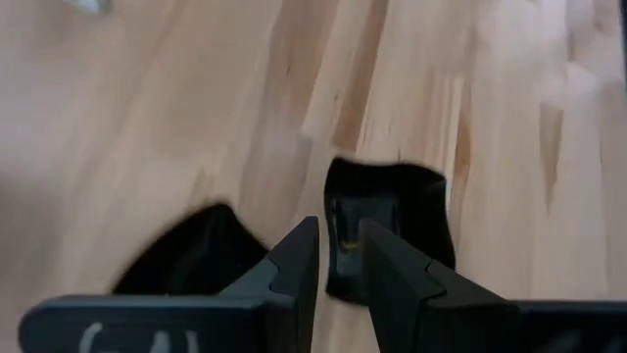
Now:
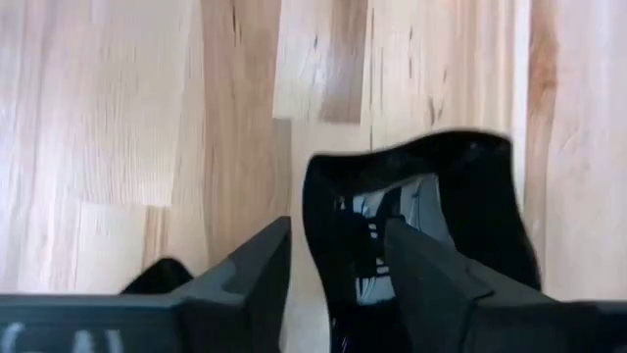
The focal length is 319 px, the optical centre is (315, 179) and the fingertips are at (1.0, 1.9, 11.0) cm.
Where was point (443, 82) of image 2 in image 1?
[407, 144]
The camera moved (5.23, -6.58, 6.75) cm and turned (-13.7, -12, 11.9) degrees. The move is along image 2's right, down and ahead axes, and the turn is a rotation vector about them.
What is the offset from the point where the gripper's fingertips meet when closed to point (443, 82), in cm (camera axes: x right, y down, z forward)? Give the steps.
Match in image 1: (407, 144)
Lens distortion: small
Without the rotation = (407, 144) rotated by (13.7, 12, -11.9) degrees = (475, 27)
Parallax in y = 27 - 82 = -55 px
Pixels from centre = 27 - 179 = -152 px
Depth = (focal length × move down - pixels from centre × move ahead) / parallax = (319 × (-6.58) - (-152) × 6.75) / (-55) = (-2099.02 - (-1026)) / (-55) = -1073.02 / (-55) = 19.5 cm
Right of the camera = (x - centre x) × depth / focal length = (443 - 315) × 19.5 / 319 = 7.8 cm
Down from the camera = (y - centre y) × depth / focal length = (82 - 179) × 19.5 / 319 = -5.9 cm
Offset = (right, down, depth) - fingertips = (7.8, -5.9, 19.5) - (1.0, 1.9, 11.0) = (6.8, -7.8, 8.5) cm
Between the fingers? no
